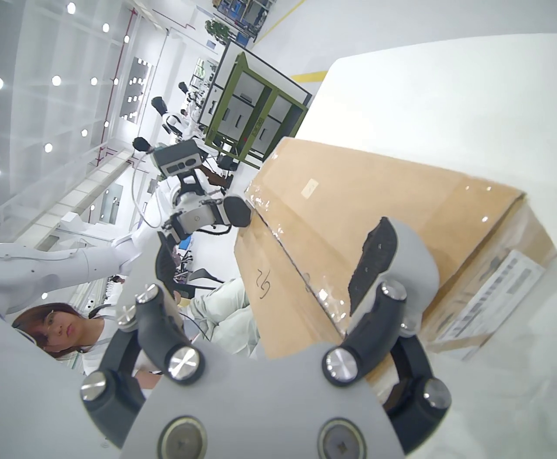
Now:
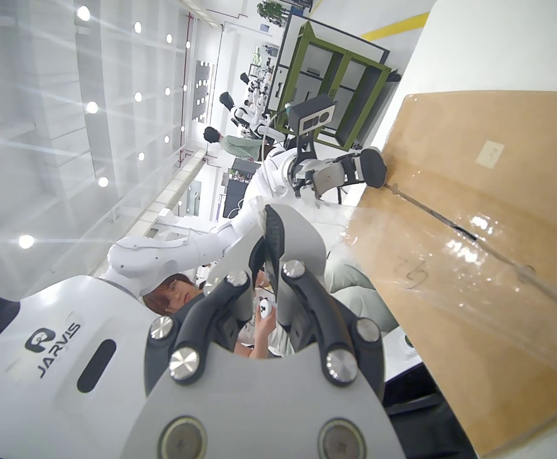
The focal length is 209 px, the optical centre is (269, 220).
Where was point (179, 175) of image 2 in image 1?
[95, 175]
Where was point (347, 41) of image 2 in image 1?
[276, 78]
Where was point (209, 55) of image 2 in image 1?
[149, 55]
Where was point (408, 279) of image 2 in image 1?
[261, 289]
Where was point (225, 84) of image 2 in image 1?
[163, 88]
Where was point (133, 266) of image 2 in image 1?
[2, 279]
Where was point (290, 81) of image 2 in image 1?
[223, 102]
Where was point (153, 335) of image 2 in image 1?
on the gripper
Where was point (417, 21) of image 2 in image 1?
hidden
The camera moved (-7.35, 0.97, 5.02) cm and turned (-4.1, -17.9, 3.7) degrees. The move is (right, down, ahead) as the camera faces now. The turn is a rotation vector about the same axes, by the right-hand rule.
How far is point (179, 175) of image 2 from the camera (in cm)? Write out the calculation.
Match in image 1: (95, 175)
Lens distortion: small
With the camera's turn undone = (95, 175) rotated by (4.1, 17.9, -3.7) degrees = (181, 176)
Shift in x = 181 - 179 = 2 px, too small to triangulate
Estimated depth ≈ 605.4 cm
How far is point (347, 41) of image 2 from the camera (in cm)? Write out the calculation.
Match in image 1: (276, 78)
Lens distortion: too large to triangulate
Estimated depth ≈ 143.4 cm
